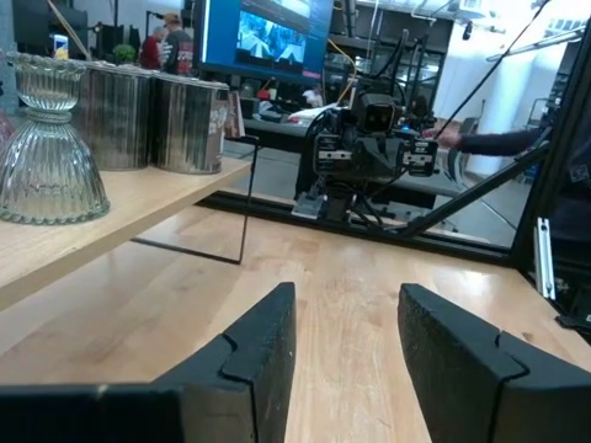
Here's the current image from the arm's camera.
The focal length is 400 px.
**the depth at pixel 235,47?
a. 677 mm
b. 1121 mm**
b.

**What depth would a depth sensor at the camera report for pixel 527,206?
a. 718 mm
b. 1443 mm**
a.

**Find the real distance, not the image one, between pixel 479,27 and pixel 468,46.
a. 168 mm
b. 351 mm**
a.

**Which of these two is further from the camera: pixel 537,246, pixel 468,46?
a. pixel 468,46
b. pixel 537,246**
a.

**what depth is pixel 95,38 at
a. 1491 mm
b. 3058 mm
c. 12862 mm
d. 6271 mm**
b.

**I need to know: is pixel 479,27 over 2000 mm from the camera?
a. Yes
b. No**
a.

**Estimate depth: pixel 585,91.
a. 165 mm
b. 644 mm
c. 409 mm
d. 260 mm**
b.

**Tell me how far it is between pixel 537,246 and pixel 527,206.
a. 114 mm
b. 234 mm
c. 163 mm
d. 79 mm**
d.

